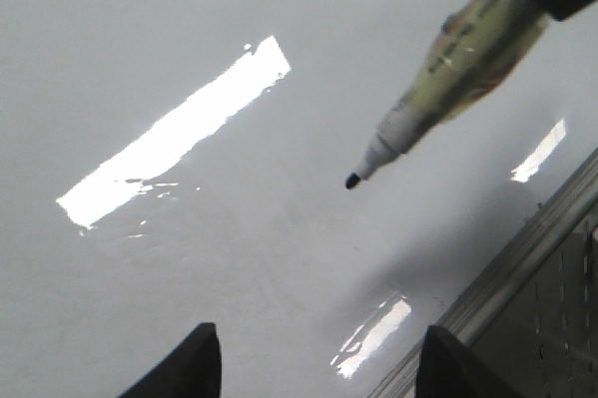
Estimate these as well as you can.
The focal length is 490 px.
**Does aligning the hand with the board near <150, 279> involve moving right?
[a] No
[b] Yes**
a

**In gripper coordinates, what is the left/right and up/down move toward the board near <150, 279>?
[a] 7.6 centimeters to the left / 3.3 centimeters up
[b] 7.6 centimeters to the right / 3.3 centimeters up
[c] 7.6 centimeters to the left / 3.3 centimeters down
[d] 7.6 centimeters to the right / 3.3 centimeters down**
c

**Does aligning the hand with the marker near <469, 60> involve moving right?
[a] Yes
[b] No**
a

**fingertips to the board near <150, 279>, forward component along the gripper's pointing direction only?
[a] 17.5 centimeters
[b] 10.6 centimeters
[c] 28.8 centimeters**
b

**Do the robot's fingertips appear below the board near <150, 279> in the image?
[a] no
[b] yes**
b

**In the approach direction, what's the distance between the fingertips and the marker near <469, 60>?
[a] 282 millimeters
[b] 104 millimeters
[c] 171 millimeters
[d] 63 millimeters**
d

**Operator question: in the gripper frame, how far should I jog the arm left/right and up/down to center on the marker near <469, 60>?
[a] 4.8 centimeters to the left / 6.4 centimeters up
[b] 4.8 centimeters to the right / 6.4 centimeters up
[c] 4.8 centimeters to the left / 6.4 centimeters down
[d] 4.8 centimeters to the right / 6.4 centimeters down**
b

